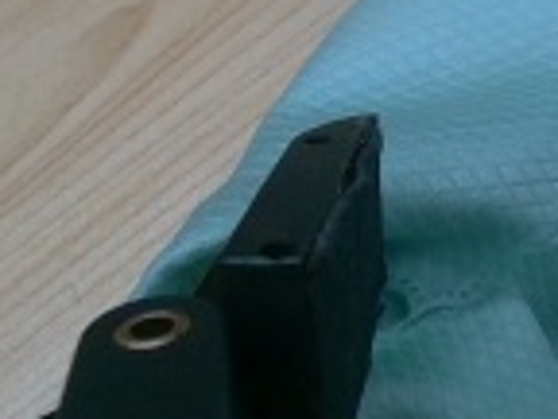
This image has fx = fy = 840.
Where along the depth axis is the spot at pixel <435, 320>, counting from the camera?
12.0 cm
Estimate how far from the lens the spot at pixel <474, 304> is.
11.9 cm
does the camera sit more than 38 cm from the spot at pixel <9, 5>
nope
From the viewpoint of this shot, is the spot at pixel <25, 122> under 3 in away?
nope
